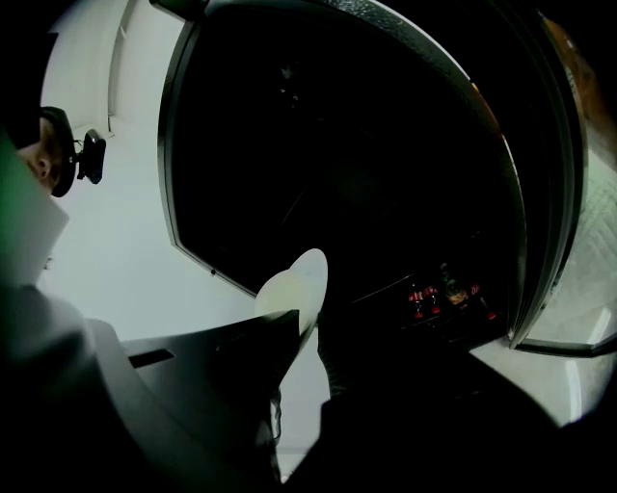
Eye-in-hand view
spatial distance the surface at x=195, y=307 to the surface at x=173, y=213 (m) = 0.397
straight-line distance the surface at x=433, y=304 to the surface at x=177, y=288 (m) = 0.885
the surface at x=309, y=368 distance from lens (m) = 0.466
